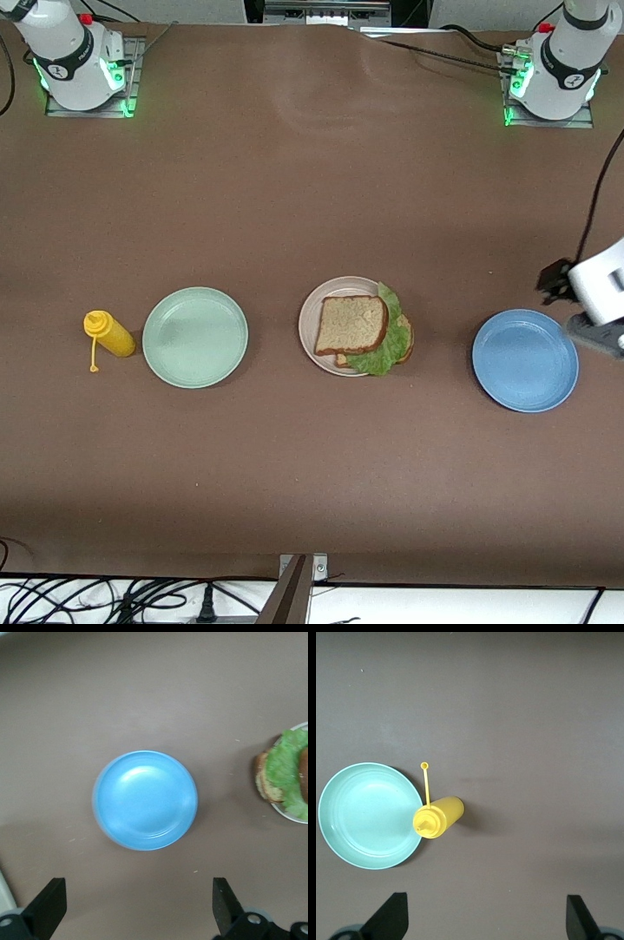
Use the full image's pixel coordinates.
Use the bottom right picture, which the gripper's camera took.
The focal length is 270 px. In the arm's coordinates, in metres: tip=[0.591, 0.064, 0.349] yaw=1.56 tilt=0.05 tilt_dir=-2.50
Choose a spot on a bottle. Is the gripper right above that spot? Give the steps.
Bottle: at (439, 818)
Where the gripper would land: (506, 820)
Gap right in the picture ≈ -0.085 m
Gap up in the picture ≈ 0.023 m
Picture right, in the arm's axes = (cos(yaw), sin(yaw)) = (cos(1.56), sin(1.56)) = (0.011, 1.000)
Picture up, in the arm's axes = (-sin(yaw), cos(yaw)) = (-1.000, 0.011)
Move = gap right × picture right + gap up × picture up = -0.085 × (0.011, 1.000) + 0.023 × (-1.000, 0.011) = (-0.024, -0.085) m
Target = tip + move = (0.591, 0.064) + (-0.024, -0.085) = (0.567, -0.021) m
Length of the move = √((-0.024)² + (-0.085)²) = 0.088 m
Lined up (within 0.02 m)? 0.088 ≥ 0.02, so no
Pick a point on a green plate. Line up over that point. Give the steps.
Green plate: at (368, 816)
Where the gripper would land: (506, 820)
Gap right in the picture ≈ -0.260 m
Gap up in the picture ≈ 0.008 m
Picture right, in the arm's axes = (cos(yaw), sin(yaw)) = (cos(1.56), sin(1.56)) = (0.011, 1.000)
Picture up, in the arm's axes = (-sin(yaw), cos(yaw)) = (-1.000, 0.011)
Move = gap right × picture right + gap up × picture up = -0.260 × (0.011, 1.000) + 0.008 × (-1.000, 0.011) = (-0.011, -0.260) m
Target = tip + move = (0.591, 0.064) + (-0.011, -0.260) = (0.580, -0.196) m
Length of the move = √((-0.011)² + (-0.260)²) = 0.260 m
Lined up already (within 0.02 m)? 0.260 ≥ 0.02, so no
